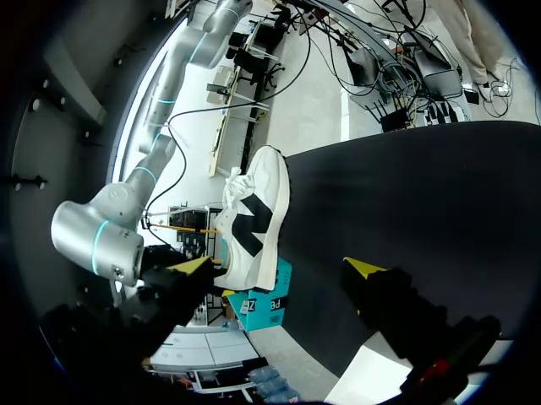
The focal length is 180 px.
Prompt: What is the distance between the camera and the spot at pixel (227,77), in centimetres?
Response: Roughly 317.6 cm.

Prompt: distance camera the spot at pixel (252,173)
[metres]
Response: Close to 0.331 m.

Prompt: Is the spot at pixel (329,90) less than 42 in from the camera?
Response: no

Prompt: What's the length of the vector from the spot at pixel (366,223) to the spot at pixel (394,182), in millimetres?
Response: It's about 115 mm.

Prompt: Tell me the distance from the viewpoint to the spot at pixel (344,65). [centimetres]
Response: The spot at pixel (344,65) sits about 136.2 cm away.

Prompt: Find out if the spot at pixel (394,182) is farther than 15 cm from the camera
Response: yes

